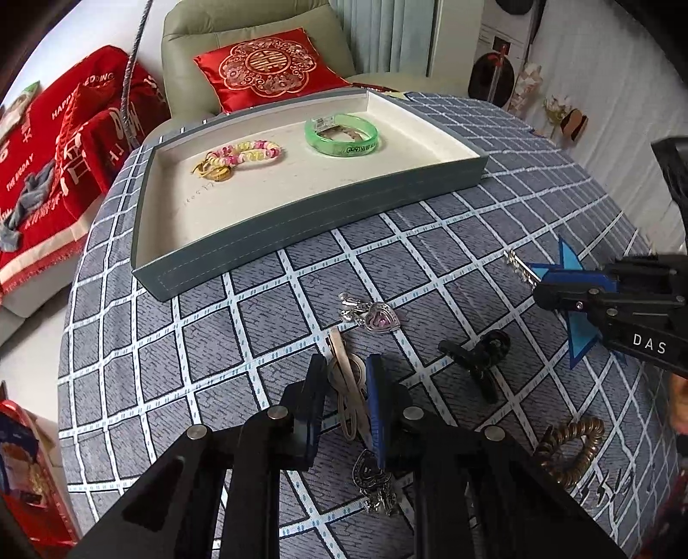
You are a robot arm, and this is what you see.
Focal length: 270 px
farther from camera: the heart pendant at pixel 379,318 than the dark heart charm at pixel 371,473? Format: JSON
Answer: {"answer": true}
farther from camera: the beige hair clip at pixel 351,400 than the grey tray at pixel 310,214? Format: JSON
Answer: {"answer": false}
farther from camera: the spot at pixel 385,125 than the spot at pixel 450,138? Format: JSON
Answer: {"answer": true}
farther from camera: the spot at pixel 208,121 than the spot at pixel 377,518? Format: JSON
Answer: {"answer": true}
